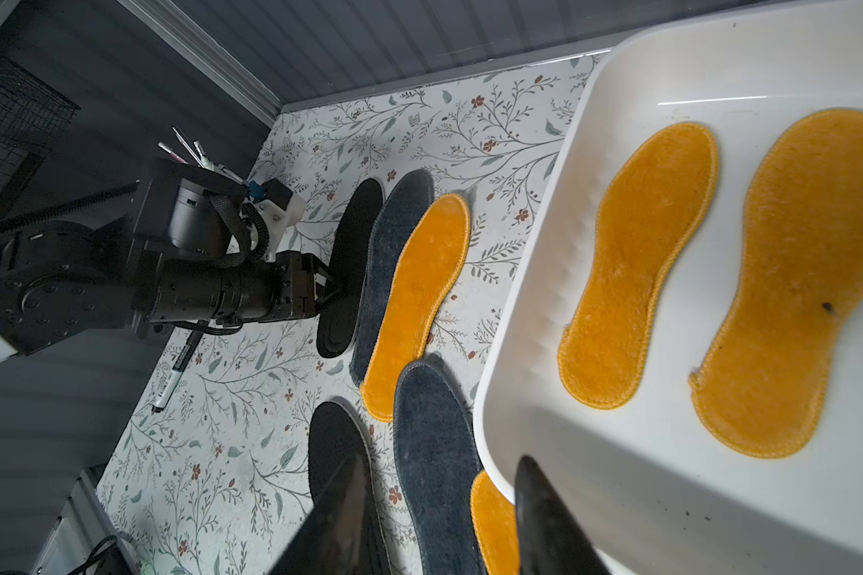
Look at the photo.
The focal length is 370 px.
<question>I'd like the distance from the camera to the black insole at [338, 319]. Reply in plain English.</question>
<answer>Somewhere near 45.5 cm.</answer>
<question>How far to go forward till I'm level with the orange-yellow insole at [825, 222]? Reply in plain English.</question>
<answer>16.8 cm in the pointing direction.</answer>
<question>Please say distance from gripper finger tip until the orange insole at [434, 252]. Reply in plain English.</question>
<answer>The fingertips are 32.4 cm from the orange insole at [434, 252].</answer>
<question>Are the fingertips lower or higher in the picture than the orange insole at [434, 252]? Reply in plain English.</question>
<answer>In the picture, the fingertips appear lower than the orange insole at [434, 252].</answer>
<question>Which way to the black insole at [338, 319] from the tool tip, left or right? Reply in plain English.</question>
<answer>For the black insole at [338, 319], it's left.</answer>
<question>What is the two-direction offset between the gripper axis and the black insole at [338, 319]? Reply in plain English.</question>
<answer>The sideways and vertical offset from the gripper's axis to the black insole at [338, 319] is 12.9 cm left and 17.0 cm down.</answer>
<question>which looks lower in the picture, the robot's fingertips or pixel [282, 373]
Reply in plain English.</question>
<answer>In the picture, the robot's fingertips appear lower than pixel [282, 373].</answer>
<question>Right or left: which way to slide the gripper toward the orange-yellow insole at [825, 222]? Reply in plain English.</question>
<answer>I'd say right.</answer>
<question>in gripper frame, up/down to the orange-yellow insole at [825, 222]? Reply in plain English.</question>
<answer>About 0.3 cm up.</answer>
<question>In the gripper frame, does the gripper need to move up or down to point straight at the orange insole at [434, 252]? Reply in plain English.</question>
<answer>In gripper coordinates, the vertical direction toward the orange insole at [434, 252] is down.</answer>
